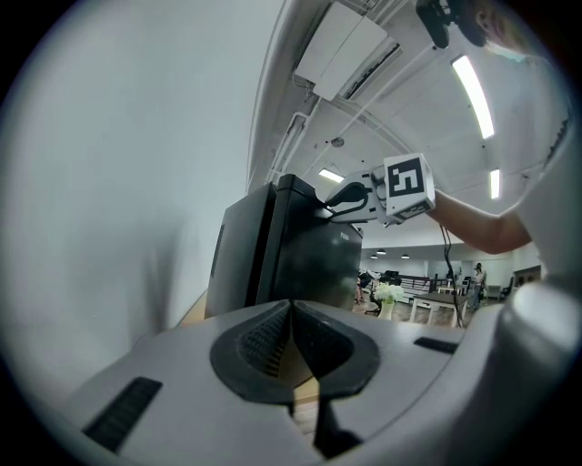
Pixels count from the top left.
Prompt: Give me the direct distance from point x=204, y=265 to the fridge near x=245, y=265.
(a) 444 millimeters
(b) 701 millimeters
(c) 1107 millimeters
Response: b

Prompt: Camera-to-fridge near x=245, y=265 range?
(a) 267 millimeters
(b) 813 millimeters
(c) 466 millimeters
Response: a

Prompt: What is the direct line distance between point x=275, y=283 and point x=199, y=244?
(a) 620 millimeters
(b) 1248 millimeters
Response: a

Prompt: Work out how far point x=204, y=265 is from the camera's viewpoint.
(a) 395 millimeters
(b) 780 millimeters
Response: b

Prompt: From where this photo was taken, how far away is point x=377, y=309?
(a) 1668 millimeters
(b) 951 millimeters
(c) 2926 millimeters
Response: c

